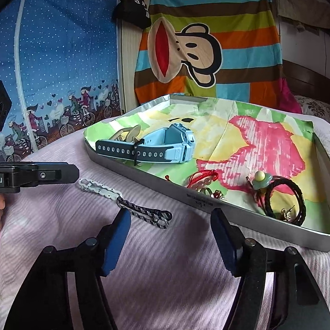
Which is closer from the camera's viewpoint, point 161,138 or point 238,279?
point 238,279

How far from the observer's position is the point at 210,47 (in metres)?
1.048

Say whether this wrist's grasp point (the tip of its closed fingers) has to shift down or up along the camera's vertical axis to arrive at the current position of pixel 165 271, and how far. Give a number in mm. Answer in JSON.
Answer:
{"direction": "down", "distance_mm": 34}

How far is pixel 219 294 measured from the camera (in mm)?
73

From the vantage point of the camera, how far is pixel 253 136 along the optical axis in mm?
237

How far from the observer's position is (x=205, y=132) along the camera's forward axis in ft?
0.836

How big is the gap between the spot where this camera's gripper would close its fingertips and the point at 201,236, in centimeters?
3.2

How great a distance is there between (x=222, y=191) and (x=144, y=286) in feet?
0.393

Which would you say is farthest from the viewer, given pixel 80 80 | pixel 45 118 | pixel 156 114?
pixel 80 80

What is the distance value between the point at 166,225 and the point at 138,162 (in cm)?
7.0

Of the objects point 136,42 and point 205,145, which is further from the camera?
point 136,42

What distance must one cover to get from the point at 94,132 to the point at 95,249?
0.190 m

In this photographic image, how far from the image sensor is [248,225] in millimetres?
110

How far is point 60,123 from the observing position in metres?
0.707

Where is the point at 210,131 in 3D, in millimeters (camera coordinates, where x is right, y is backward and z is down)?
(77, -257, -57)

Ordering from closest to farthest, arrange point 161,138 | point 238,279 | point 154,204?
point 238,279 → point 154,204 → point 161,138

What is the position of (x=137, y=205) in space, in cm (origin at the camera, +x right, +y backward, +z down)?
(-2.6, -14.5, 3.8)

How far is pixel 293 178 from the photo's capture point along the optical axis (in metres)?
0.156

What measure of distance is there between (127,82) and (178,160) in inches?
49.79

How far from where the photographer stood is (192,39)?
1040 mm

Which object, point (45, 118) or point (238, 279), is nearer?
point (238, 279)

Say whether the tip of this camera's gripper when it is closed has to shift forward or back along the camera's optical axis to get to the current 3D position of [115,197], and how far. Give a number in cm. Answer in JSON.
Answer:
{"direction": "forward", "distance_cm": 2.7}

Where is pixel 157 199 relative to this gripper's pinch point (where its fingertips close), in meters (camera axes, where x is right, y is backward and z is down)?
(-0.012, -0.023, -0.008)

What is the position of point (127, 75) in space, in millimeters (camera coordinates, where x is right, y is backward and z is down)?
(-318, -1143, -764)

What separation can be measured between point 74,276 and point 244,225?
153 mm

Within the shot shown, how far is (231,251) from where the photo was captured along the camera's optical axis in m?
0.067
